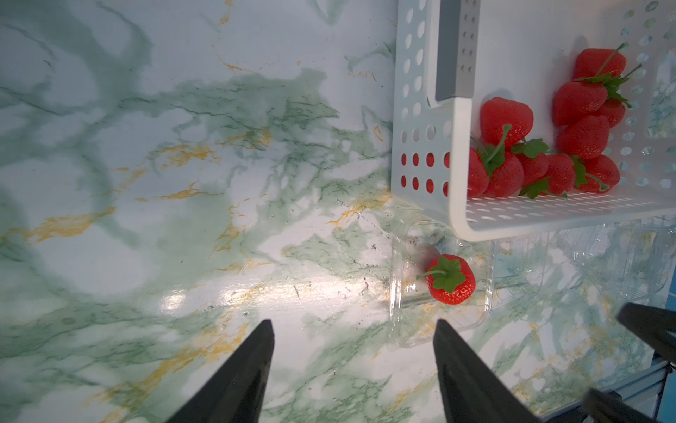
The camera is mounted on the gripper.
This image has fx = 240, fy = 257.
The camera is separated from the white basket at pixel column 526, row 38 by 229 millimetres.
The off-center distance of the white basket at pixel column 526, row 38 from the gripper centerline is 173 millimetres right.
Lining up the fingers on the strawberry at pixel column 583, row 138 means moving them 239 millimetres right and 31 millimetres up.
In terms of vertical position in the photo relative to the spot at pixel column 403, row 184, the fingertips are further down.
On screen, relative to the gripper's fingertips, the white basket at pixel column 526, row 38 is higher.
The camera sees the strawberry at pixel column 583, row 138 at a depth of 241 millimetres.
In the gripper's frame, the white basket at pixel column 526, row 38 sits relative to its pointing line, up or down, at 115 millimetres up.
